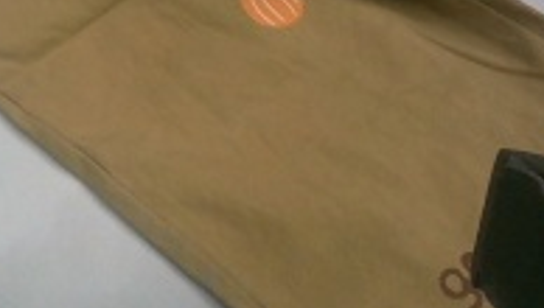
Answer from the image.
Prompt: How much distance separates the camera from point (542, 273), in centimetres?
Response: 8.1

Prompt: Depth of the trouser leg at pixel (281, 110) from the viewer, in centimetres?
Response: 21.7

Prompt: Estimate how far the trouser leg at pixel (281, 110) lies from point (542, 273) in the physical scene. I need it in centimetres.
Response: 14.2

